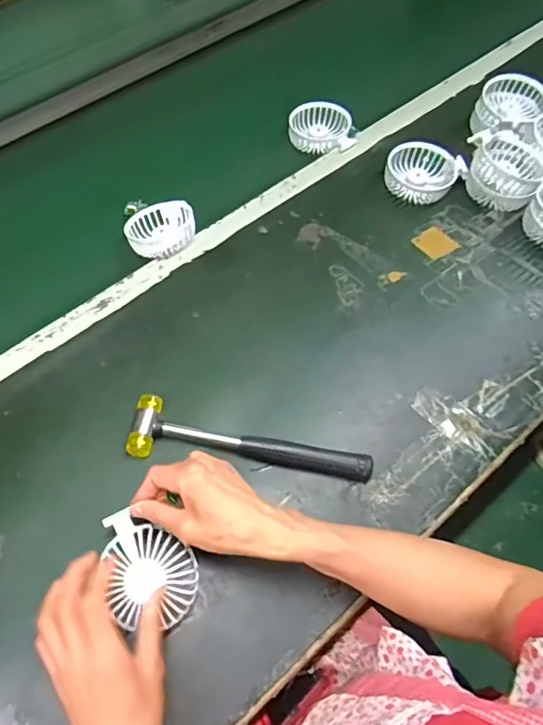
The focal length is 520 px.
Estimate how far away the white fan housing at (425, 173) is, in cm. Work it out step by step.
Edge pixels: (384, 170), (467, 170)
Actual span: about 11.3 cm
Span in pixels = 467 - 384 = 83 px
Distance from the camera = focal length * actual span / span in pixels = 520 * 11.3 / 83 = 70.8 cm
